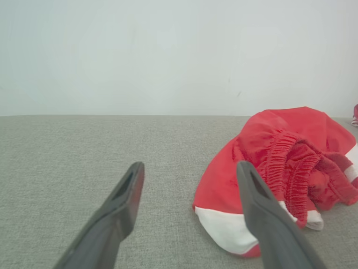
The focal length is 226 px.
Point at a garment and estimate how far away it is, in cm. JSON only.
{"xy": [323, 133], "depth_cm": 29.3}
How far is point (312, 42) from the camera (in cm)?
57.1
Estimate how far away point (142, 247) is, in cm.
19.2
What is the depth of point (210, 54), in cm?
55.2
